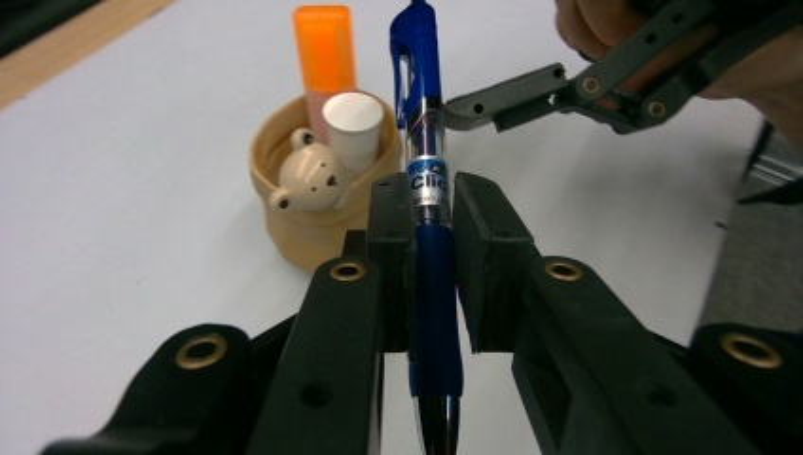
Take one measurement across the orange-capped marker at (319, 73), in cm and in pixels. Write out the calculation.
True size ≈ 2.5 cm
Opposite edges: (301, 76), (352, 69)
Size in pixels = √((352 − 301)² + (76 − 69)²) = 51 px
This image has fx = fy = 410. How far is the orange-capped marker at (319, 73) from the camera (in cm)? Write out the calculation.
Distance from the camera = focal length × true size / size in pixels = 410 × 2.5 / 51 = 20.1 cm
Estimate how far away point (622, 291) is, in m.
0.24
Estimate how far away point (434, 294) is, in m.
0.09
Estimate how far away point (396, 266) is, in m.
0.08
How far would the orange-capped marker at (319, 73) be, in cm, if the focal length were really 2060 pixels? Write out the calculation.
Distance from the camera = focal length × true size / size in pixels = 2060 × 2.5 / 51 = 101.0 cm
